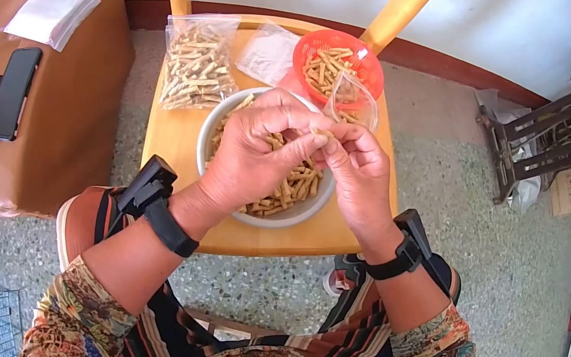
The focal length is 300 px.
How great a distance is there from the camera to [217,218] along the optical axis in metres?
0.280

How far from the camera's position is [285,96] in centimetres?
27.4

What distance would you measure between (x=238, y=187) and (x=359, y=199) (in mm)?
123

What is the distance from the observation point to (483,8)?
26.54 inches

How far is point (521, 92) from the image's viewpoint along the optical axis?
108.6 centimetres

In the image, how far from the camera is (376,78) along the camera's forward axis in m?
0.493

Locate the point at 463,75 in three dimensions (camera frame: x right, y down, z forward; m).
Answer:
(0.780, -0.432, 1.078)

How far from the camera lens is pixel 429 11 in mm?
771

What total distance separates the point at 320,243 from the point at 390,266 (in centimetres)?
14.1

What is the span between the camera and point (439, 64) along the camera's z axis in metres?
1.047

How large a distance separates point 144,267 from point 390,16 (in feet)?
1.758

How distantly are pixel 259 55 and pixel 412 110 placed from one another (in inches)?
30.67

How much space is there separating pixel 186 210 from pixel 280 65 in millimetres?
337

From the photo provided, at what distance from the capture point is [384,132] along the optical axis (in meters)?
0.528

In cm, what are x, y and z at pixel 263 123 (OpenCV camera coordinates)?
(-1.9, -4.7, 25.5)

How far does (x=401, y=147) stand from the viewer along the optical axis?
3.287 ft

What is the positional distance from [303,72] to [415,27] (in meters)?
0.665

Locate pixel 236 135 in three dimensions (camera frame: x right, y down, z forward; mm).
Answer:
(-43, -37, 258)
